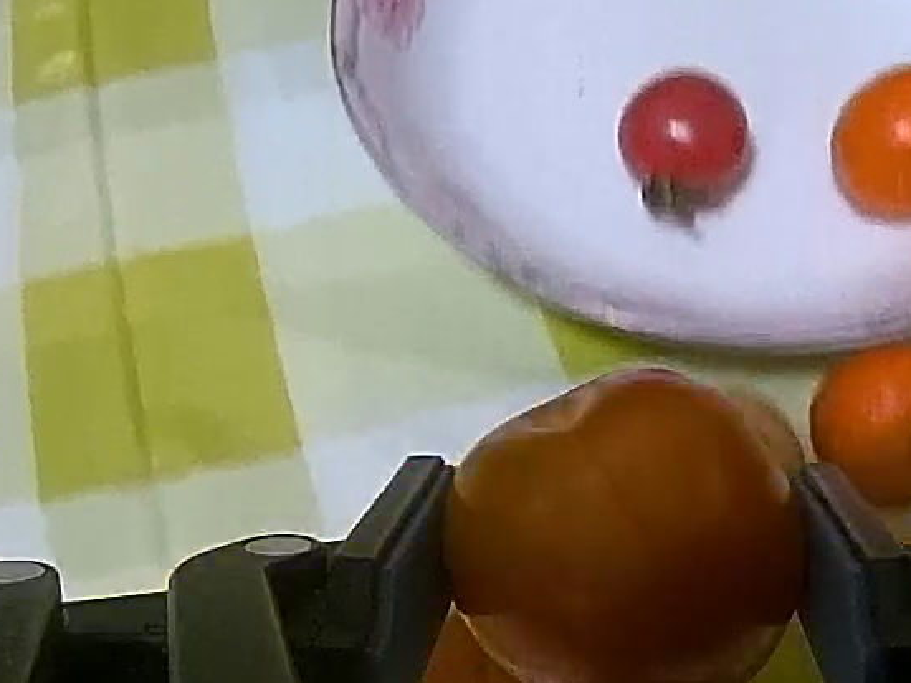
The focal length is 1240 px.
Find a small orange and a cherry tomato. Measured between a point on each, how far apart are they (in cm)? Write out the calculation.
Small orange: at (908, 139), depth ~ 25.9 cm
Cherry tomato: at (682, 131), depth ~ 26.4 cm
Gap in the image plane ~ 4.8 cm
Depth gap = 26.4 - 25.9 = 0.5 cm
Total distance = sqrt(gap in the image plane**2 + depth gap**2) = sqrt(4.8**2 + 0.5**2) = 4.8 cm
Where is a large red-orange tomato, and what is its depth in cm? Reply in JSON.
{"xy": [624, 544], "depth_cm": 12.7}
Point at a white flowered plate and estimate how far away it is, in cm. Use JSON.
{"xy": [458, 15], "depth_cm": 30.1}
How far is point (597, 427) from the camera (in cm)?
13.5
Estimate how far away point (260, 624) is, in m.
0.090
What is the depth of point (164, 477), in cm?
22.9
